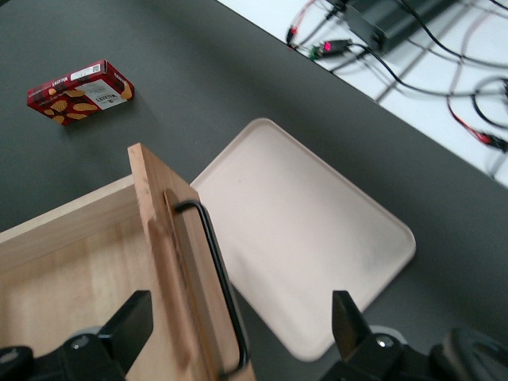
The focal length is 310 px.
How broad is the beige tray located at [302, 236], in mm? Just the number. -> 272
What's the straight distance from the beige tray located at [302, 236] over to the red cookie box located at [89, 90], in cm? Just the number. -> 57
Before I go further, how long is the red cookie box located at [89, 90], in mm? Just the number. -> 218
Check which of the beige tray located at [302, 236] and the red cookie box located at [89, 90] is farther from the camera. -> red cookie box
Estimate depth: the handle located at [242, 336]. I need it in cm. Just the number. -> 24
